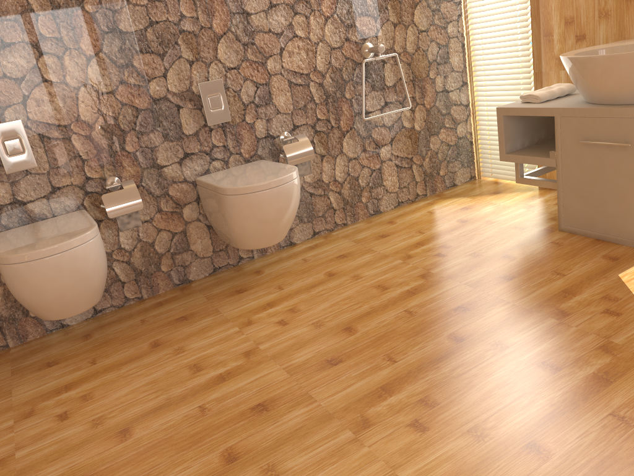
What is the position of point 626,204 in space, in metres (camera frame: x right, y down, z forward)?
(1.26, -0.13, 2.23)

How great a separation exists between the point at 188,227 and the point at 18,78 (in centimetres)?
95

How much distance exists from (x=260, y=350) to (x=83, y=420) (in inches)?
24.6

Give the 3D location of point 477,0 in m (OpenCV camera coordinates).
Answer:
(0.93, -1.37, 3.16)

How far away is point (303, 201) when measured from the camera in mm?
2969

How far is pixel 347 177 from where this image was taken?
3.08 metres

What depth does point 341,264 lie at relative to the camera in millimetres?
2648

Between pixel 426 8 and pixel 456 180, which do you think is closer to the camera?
pixel 426 8

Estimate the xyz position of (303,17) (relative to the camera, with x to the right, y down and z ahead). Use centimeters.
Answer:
(-7, -111, 275)

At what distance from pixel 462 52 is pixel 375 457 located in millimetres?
2632

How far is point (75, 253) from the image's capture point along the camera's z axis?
198cm

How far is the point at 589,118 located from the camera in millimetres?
2253

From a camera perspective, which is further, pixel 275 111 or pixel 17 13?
pixel 275 111

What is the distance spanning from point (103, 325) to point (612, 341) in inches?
80.0

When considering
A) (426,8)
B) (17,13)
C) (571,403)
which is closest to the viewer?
(571,403)

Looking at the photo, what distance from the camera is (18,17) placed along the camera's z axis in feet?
7.10

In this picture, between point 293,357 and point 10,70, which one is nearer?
point 293,357

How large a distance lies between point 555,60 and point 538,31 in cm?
18

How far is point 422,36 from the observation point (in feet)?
10.3

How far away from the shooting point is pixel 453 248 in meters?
2.58

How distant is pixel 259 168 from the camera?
257 centimetres

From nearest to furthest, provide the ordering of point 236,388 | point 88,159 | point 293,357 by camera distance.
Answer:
1. point 236,388
2. point 293,357
3. point 88,159

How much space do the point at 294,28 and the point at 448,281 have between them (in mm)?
1465
